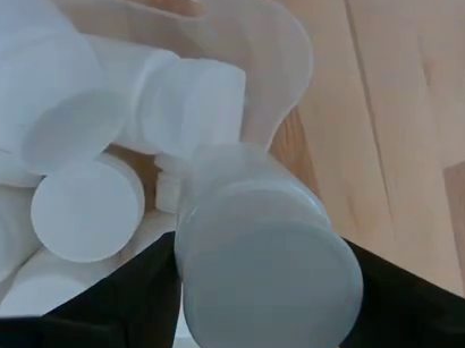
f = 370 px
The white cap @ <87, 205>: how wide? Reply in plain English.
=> Close to 3.8 centimeters.
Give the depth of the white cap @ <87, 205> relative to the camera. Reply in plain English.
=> Approximately 12.6 centimeters.
